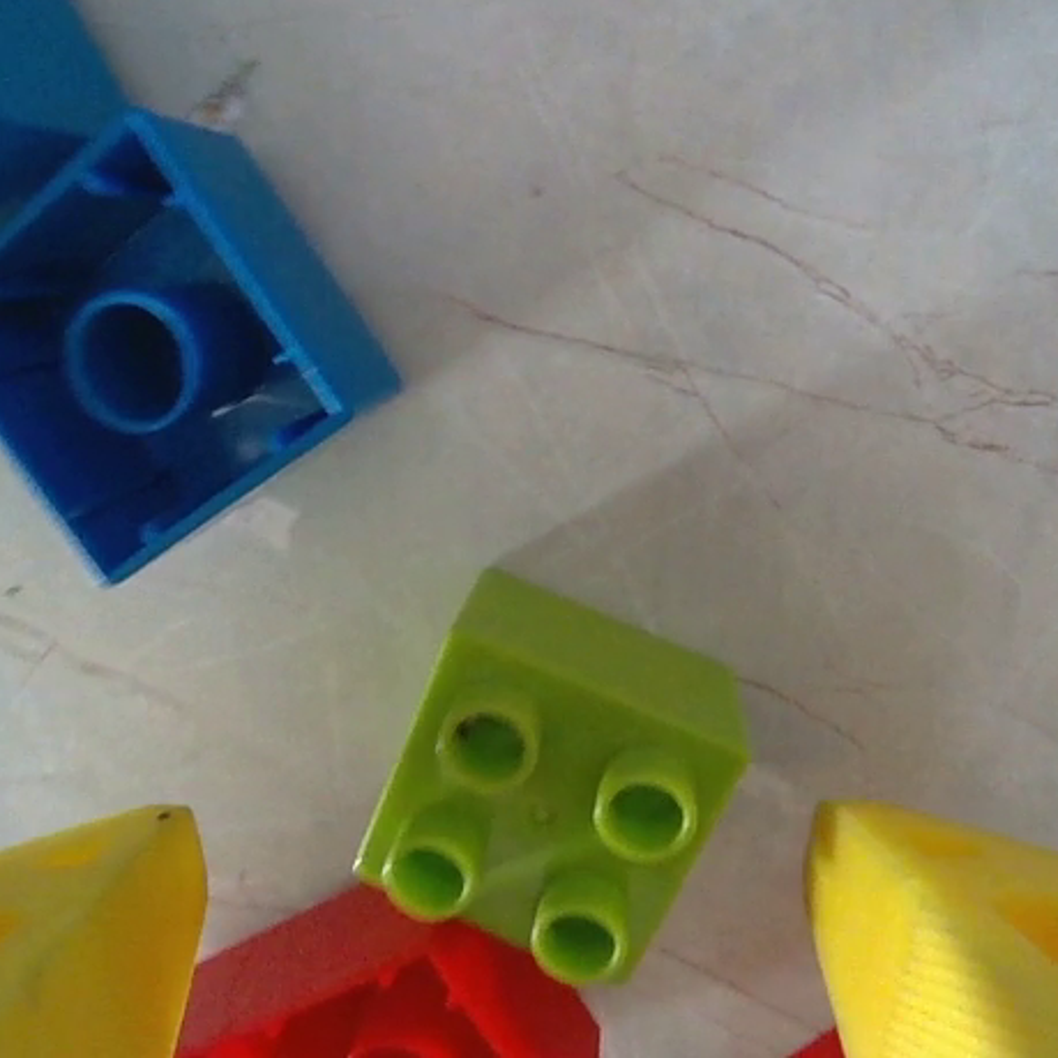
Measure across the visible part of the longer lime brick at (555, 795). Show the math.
Real size ≈ 3.5 cm
Edge pixels: (496, 934), (628, 627)
Size in pixels = √((628 − 496)² + (934 − 627)²) = 334 px
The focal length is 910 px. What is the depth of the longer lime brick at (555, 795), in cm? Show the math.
Distance from the camera = focal length × real size ÷ size in pixels = 910 × 3.5 ÷ 334 = 9.5 cm
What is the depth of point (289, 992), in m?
0.102
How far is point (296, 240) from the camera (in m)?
0.091
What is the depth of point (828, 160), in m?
0.088
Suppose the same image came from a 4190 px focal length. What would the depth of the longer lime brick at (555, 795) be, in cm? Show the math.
Distance from the camera = focal length × real size ÷ size in pixels = 4190 × 3.5 ÷ 334 = 43.9 cm
